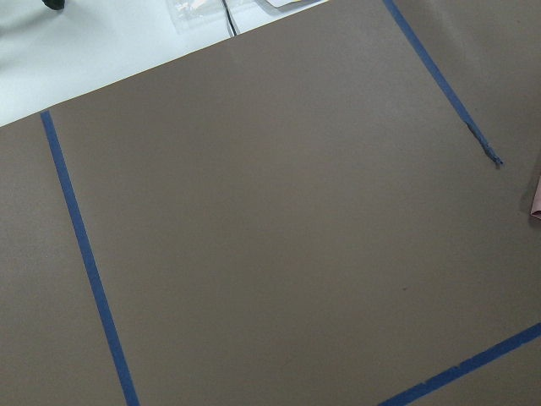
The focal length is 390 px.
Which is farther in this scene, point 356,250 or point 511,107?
point 511,107

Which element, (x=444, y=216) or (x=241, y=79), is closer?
(x=444, y=216)

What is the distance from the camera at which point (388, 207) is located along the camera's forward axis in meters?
0.39

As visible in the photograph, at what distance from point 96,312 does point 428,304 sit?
30.4 cm

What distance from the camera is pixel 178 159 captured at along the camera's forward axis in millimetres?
406

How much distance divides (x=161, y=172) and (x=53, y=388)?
219mm

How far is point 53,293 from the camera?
369 mm

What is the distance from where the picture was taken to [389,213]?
15.08 inches

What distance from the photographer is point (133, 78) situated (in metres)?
0.43

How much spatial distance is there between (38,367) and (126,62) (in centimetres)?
41.2

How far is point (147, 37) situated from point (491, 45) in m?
0.46

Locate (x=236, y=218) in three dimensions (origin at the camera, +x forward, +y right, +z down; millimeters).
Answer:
(386, -34, 13)

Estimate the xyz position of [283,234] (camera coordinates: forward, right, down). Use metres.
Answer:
(0.380, 0.012, 0.028)

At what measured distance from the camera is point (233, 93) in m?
0.43

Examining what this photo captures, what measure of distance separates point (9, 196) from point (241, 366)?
0.944 feet

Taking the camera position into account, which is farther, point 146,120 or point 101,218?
point 146,120

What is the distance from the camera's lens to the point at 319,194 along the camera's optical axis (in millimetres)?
390

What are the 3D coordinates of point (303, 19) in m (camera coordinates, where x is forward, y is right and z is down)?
(0.452, 0.037, -0.213)

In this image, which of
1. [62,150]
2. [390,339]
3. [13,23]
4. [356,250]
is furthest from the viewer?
[13,23]

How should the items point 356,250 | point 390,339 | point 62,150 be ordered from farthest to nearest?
point 62,150 > point 356,250 > point 390,339

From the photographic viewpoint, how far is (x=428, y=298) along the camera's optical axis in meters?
0.36

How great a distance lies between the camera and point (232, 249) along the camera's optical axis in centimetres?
37.7

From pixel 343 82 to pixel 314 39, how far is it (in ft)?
0.21
